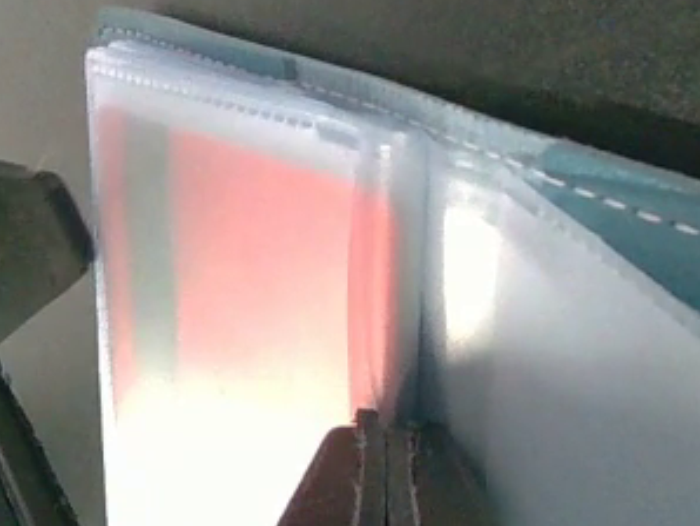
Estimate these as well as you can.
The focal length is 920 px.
Query: Estimate depth: point x=391, y=52.
Result: Somewhere near 9.2 cm.
Query: Distance of point x=642, y=224 relative to point x=391, y=52?
Result: Best guess: 3.7 cm.
Query: How far are point x=661, y=484 and point x=12, y=275 from each other?
Result: They're about 10.2 cm apart.
Query: Please report the distance between the lens and point x=12, y=275.
Result: It's 13.8 cm away.
Query: As seen in the photo, which lies farther from the camera: point x=186, y=468 or point x=642, y=224?
Result: Point x=186, y=468 is the farther one.
Query: From this vantage point, how far off is point x=614, y=402?
Result: Approximately 6.9 cm.
